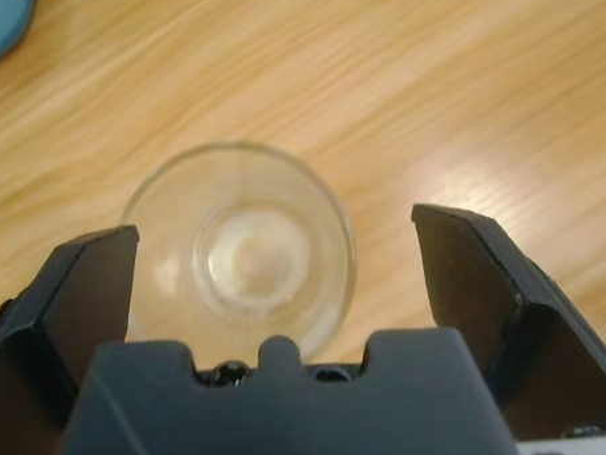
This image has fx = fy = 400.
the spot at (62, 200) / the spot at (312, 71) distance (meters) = 0.14
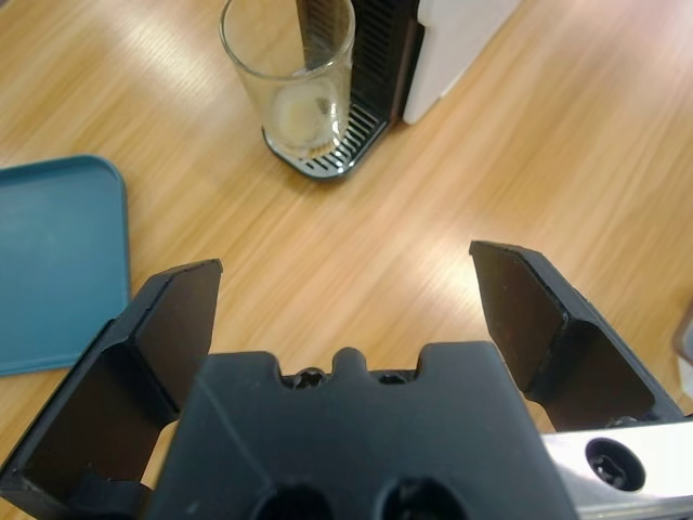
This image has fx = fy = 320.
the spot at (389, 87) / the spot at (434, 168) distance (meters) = 0.08
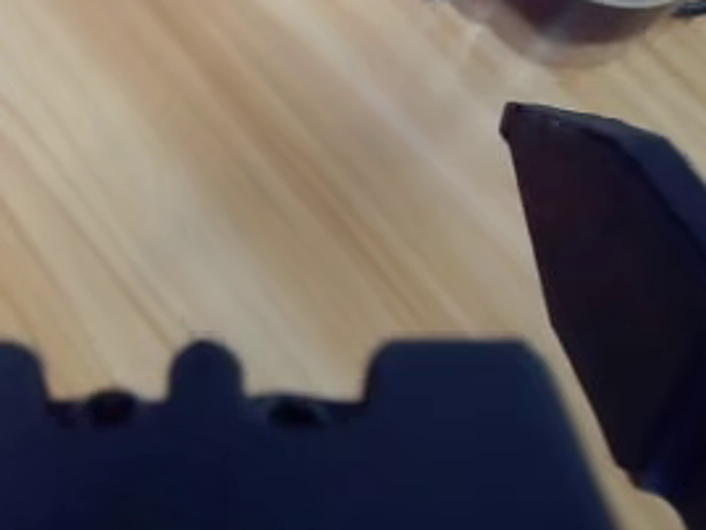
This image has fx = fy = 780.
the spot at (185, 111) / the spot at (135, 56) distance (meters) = 0.04
